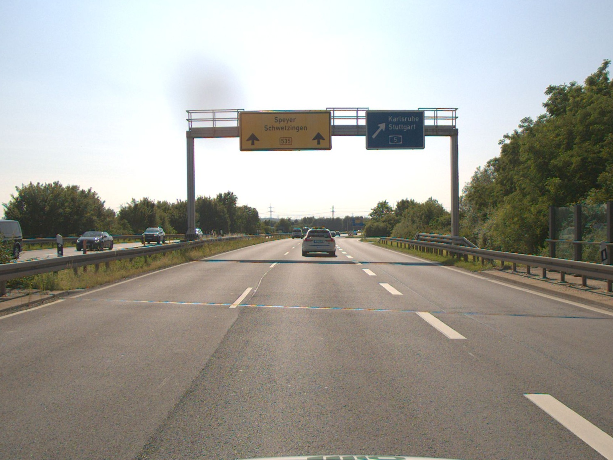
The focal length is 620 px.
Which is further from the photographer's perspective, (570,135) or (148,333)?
(570,135)

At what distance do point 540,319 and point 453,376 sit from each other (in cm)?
476

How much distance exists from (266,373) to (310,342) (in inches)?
73.3

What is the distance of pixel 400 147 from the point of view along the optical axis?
116 ft

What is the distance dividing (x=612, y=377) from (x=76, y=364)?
5.79 m

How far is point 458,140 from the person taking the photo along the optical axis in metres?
35.6

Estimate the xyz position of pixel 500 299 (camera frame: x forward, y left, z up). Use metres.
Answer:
(13.73, -4.35, -1.48)

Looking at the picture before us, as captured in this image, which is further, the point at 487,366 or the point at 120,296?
the point at 120,296

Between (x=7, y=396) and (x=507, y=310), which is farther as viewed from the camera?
(x=507, y=310)

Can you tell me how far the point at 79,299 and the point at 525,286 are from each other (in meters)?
11.6

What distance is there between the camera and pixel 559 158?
34653 millimetres

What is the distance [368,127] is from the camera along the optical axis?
35320 millimetres

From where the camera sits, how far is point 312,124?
35.3 m

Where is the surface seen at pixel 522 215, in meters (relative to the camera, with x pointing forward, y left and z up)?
(34.89, -12.28, 0.80)

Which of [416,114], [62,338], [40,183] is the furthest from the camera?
[40,183]

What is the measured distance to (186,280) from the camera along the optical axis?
711 inches

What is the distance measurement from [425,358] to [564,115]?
34318mm

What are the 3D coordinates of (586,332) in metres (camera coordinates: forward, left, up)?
(9.26, -4.23, -1.48)

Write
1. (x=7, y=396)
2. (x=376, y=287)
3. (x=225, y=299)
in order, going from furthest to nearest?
(x=376, y=287) > (x=225, y=299) > (x=7, y=396)

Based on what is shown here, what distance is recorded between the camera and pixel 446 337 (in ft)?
28.9

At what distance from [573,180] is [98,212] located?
168 feet

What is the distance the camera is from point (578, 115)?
37.3 m

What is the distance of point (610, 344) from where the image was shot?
8295 mm
